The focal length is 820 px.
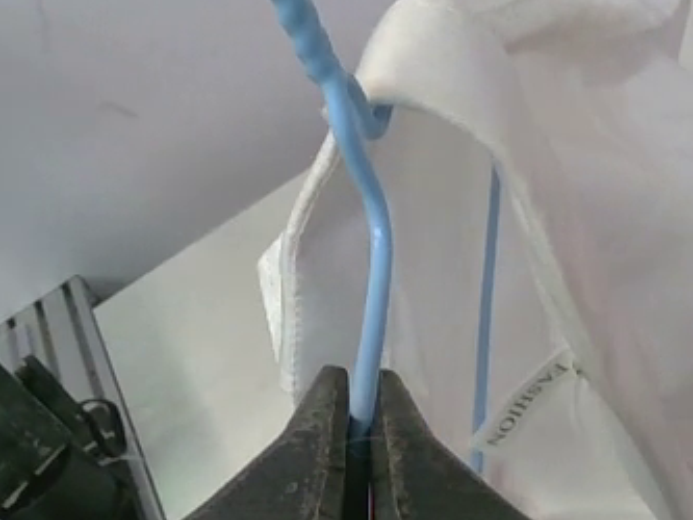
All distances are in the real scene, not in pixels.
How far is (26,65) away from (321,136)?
28.1 cm

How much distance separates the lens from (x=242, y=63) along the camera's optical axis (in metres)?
0.76

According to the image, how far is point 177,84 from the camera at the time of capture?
749 millimetres

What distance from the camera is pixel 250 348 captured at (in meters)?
0.60

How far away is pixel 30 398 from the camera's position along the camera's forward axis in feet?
1.47

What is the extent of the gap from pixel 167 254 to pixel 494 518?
2.507 ft

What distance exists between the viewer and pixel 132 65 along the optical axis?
726 millimetres

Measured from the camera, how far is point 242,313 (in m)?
0.64

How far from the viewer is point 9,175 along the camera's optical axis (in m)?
0.73

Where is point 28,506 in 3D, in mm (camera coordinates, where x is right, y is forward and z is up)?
(-182, 462, -141)

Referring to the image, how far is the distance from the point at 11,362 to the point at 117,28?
12.06 inches

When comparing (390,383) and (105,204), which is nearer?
(390,383)

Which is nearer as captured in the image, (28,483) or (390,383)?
(390,383)

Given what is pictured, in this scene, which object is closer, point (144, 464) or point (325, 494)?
point (325, 494)

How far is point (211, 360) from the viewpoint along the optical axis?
610 millimetres

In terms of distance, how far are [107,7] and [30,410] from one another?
390 mm

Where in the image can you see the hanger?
[375,296]

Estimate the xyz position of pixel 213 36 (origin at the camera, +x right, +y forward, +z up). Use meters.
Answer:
(-0.120, 0.742, 0.201)
